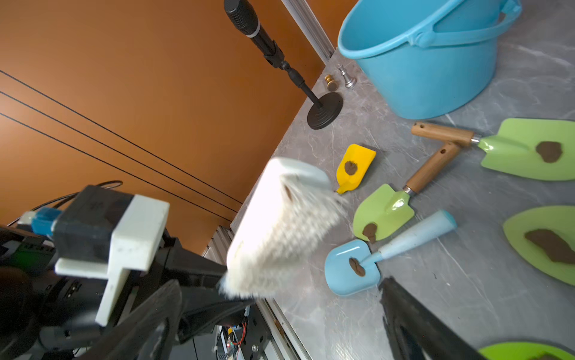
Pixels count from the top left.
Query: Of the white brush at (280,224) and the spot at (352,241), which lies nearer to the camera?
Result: The white brush at (280,224).
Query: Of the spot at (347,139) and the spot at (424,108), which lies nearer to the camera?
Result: The spot at (424,108).
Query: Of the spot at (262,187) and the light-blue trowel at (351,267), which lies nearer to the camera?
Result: The spot at (262,187).
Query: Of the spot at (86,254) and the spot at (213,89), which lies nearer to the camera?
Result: The spot at (86,254).
